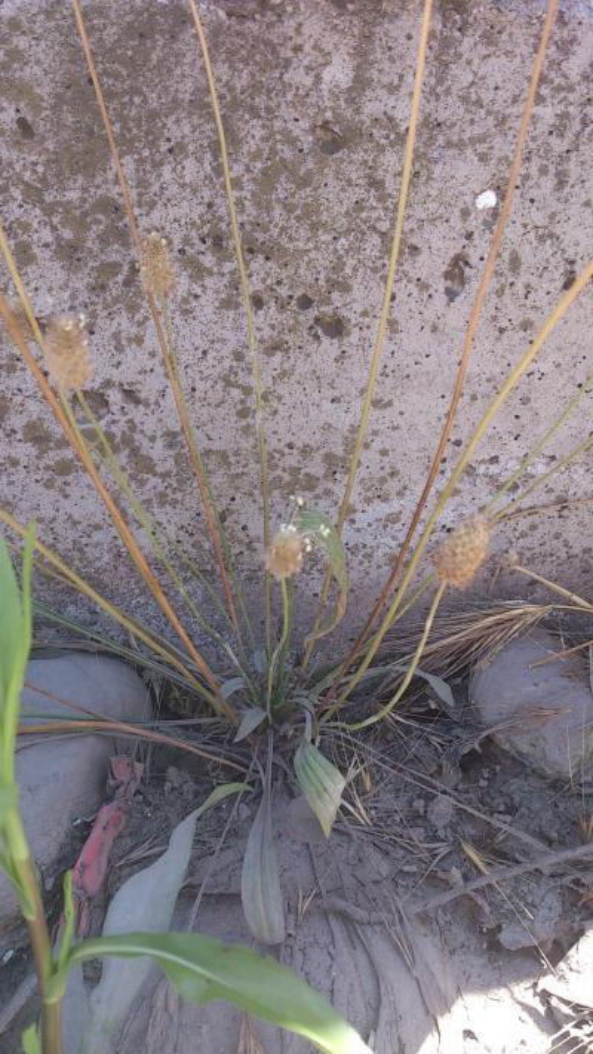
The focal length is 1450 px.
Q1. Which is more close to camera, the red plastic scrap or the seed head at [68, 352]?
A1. The seed head

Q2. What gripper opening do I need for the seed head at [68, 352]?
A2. Roughly 1 centimetre

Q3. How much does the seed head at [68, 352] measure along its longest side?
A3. Roughly 2 centimetres

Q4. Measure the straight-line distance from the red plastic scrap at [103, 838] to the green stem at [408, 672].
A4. Roughly 10 centimetres

